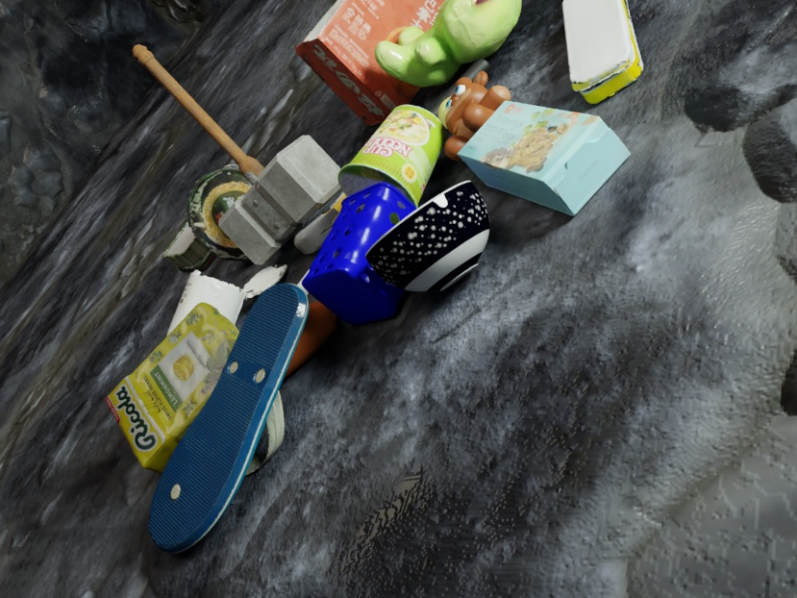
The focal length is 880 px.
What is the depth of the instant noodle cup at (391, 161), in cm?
98.9
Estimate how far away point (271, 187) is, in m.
1.107
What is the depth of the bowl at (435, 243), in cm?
81.1
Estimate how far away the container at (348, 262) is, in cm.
90.5
